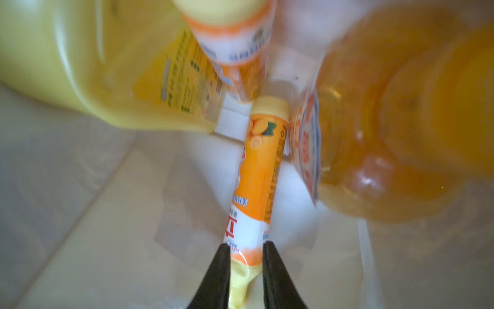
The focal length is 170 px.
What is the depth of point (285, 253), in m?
0.253
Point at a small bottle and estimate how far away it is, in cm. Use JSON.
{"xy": [249, 216], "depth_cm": 19.9}
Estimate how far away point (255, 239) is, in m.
0.198
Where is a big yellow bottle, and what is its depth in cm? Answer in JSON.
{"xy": [110, 59], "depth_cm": 7.3}
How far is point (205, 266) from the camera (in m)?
0.236
